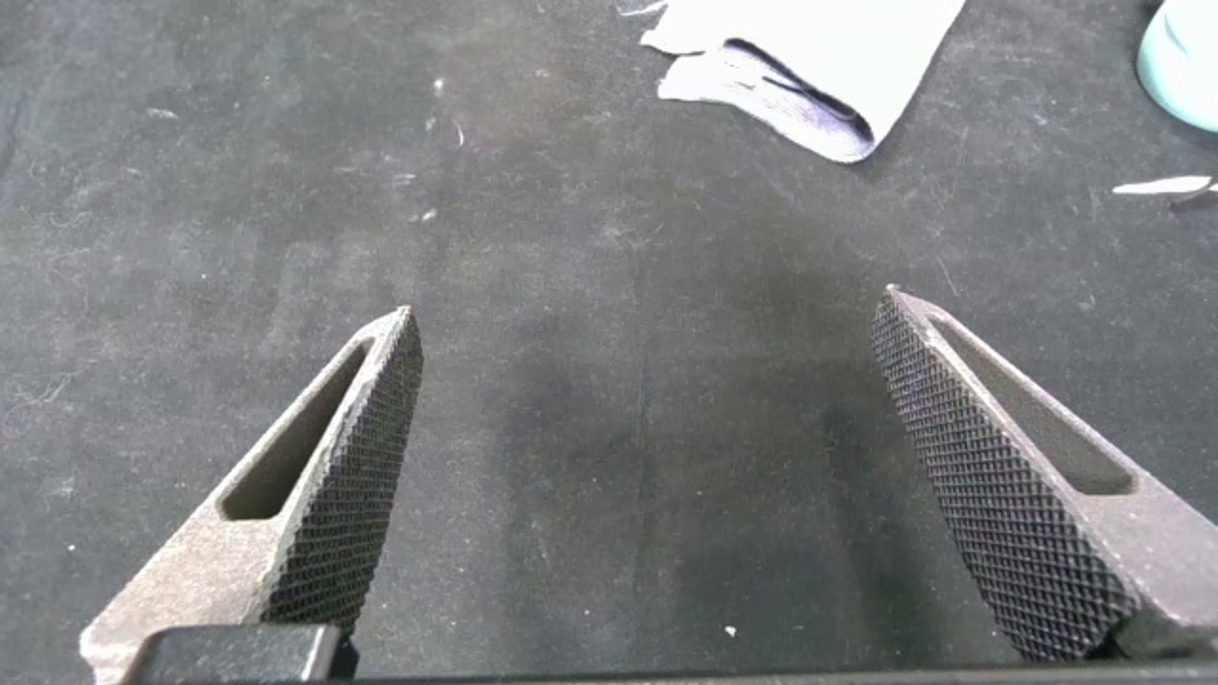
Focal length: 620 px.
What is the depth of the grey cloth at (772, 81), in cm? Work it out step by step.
Physical size: about 10.1 cm
Opposite edges: (661, 81), (920, 81)
Size in pixels = 920 - 661 = 259 px
Distance from the camera = focal length * physical size / size in pixels = 620 * 10.1 / 259 = 24.2 cm
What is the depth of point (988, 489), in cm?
8.8
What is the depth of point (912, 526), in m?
0.182
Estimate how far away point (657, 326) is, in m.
0.205
